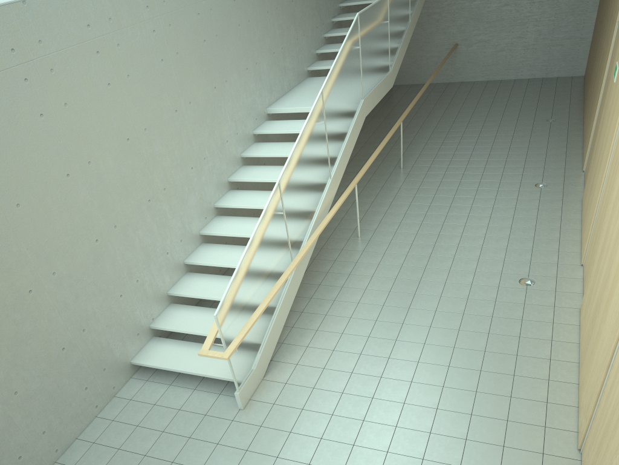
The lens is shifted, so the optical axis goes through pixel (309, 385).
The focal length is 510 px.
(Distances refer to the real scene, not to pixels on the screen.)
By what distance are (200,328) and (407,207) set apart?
4.33 m

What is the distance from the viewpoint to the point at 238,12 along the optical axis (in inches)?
269

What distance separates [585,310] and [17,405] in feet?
18.6

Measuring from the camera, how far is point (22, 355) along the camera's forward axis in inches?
181

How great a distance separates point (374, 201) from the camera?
8657 mm

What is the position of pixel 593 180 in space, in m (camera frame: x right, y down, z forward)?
(3.66, -2.65, 6.61)

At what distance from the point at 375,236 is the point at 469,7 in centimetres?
859

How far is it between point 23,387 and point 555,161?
8956mm

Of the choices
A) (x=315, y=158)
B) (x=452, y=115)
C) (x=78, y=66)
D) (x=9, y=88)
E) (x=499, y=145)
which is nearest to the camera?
(x=9, y=88)

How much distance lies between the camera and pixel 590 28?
1172 cm

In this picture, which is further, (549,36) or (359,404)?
(549,36)

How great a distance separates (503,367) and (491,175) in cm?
504

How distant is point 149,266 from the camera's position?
19.6 ft

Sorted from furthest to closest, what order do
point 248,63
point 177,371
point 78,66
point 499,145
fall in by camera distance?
1. point 499,145
2. point 248,63
3. point 177,371
4. point 78,66

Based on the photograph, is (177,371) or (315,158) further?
(315,158)

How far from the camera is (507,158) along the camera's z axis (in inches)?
365

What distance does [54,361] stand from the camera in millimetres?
4929

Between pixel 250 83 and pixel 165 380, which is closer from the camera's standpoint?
pixel 165 380

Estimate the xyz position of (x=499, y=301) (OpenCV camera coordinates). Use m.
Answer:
(2.26, -1.02, 6.14)

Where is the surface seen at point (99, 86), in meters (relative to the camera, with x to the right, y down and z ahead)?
(-2.01, -2.87, 4.92)

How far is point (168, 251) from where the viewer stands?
6.25 m

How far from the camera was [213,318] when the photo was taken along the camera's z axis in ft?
19.9

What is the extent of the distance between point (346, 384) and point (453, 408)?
1126 mm
